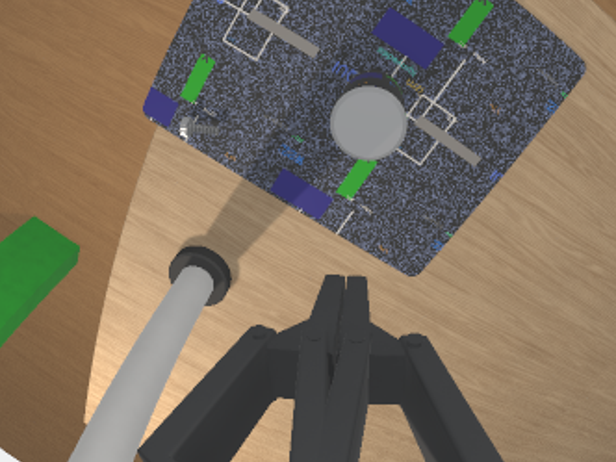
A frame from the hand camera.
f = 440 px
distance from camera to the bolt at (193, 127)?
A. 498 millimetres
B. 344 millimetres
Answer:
A. 498 millimetres
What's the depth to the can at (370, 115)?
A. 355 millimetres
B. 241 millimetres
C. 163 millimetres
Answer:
A. 355 millimetres
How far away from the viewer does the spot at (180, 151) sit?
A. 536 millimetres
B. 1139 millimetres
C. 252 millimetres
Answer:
A. 536 millimetres
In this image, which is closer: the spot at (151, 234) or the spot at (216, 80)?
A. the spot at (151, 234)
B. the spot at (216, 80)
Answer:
B. the spot at (216, 80)
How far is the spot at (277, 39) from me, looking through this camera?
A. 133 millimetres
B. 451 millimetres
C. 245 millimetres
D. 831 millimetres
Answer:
B. 451 millimetres
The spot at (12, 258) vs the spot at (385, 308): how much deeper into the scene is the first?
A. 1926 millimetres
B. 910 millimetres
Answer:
B. 910 millimetres
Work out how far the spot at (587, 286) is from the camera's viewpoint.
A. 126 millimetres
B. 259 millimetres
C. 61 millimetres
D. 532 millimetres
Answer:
D. 532 millimetres
